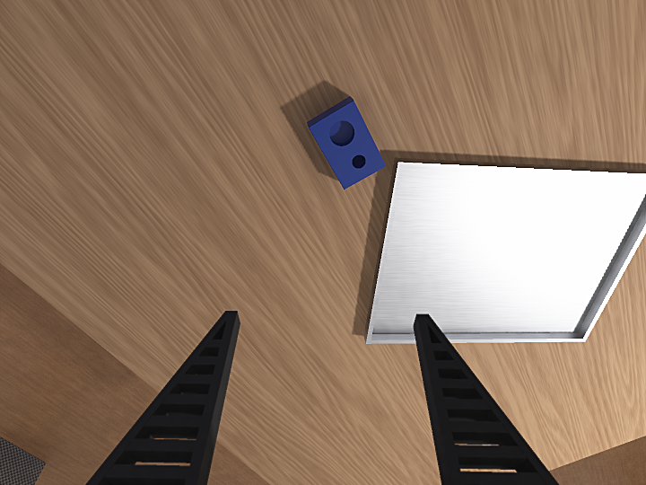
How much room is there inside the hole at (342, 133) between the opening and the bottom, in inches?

0.4 in.

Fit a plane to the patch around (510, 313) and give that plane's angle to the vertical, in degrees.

90 degrees.

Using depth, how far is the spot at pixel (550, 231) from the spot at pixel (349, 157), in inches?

9.9 in.

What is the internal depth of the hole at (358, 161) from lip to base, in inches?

0.6 in.

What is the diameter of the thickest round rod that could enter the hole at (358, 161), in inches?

0.5 in.

